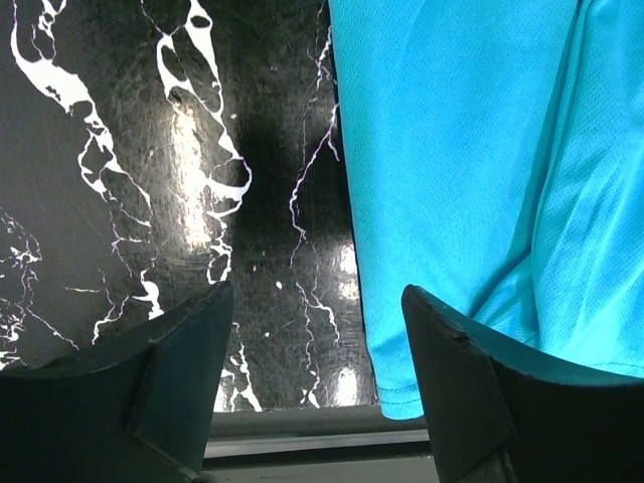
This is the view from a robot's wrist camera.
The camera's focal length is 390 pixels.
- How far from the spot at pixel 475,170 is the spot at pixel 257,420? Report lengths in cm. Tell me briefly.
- ~19.2 centimetres
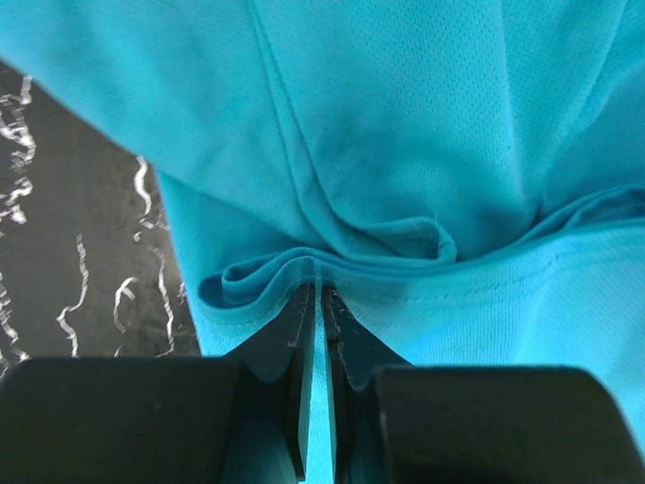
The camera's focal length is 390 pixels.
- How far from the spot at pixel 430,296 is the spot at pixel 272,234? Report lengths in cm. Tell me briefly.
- ~6.1 centimetres
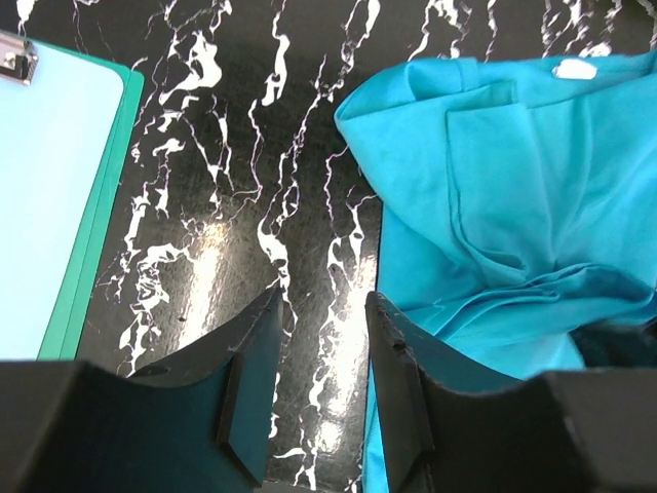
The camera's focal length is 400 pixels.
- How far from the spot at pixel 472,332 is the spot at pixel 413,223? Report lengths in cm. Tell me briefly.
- ~8.9 centimetres
